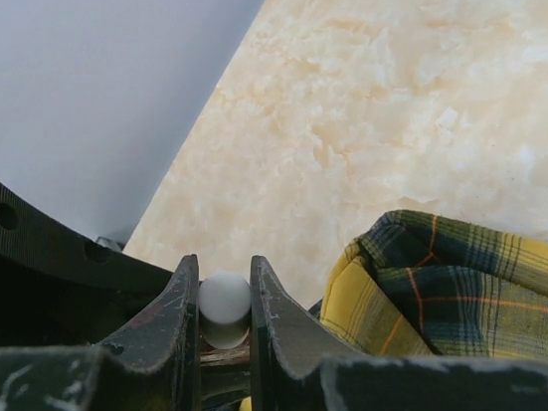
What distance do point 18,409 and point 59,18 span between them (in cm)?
53.6

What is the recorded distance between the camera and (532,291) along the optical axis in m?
0.243

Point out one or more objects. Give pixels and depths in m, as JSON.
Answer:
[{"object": "round white cap", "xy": [225, 304], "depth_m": 0.119}, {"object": "yellow-black plaid sleeve", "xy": [496, 307], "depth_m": 0.238}]

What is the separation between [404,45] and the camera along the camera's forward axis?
385 mm

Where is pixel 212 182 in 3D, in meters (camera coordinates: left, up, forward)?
(0.072, 0.026, 0.492)

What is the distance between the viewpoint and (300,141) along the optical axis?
1.401 feet

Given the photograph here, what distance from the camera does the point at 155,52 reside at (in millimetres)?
546

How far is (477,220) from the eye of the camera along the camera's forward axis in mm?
304

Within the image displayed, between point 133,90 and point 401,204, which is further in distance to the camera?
point 133,90

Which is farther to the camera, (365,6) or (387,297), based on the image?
(365,6)

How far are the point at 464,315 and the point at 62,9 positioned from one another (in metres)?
0.492

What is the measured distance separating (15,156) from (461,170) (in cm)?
48.4

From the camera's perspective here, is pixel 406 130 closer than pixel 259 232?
Yes

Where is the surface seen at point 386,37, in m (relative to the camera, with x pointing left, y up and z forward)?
(-0.102, 0.154, 0.400)

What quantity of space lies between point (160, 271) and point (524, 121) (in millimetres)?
273

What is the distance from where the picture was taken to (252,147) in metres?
0.468

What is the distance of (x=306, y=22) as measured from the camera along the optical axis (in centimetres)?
47.5

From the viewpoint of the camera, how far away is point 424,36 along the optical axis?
1.233 ft
